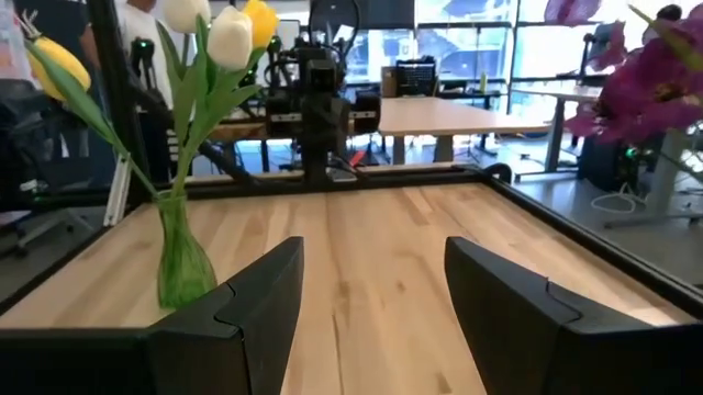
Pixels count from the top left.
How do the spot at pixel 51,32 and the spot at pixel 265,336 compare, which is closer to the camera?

The spot at pixel 265,336, it seems.

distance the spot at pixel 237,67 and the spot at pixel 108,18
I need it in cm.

About 51.3 centimetres, straight-line.

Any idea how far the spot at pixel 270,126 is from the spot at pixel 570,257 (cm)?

Around 47.3 centimetres, point to point.

